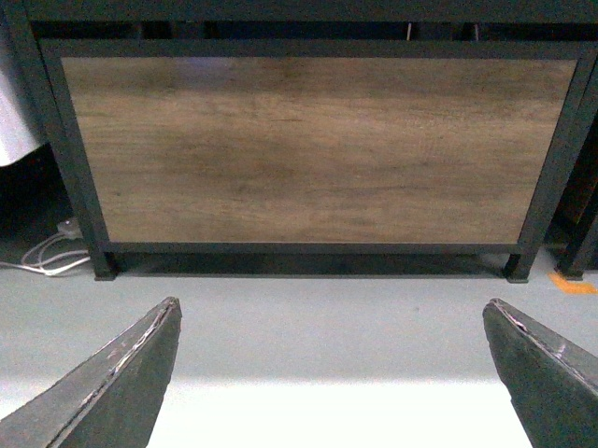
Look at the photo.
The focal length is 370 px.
1. How far from the camera would you say pixel <92, 83> is?
66.2 centimeters
2. Order pixel <40, 403> and pixel <478, 182> by distance to the camera: which is closest?
pixel <40, 403>
3. How much distance separates the camera from pixel <147, 221>?
81.7 centimeters
4. Tell me how far it is between pixel <564, 282> and pixel <558, 195>.
25.7 centimeters
5. What's the length of the vector from pixel <482, 221> to pixel <40, 403>?
87.3 centimeters
6. distance camera pixel <558, 195>
78.3 centimeters
7. How far apart are pixel <478, 182> and pixel <147, 221> in real space, point to point?
71.1 centimeters
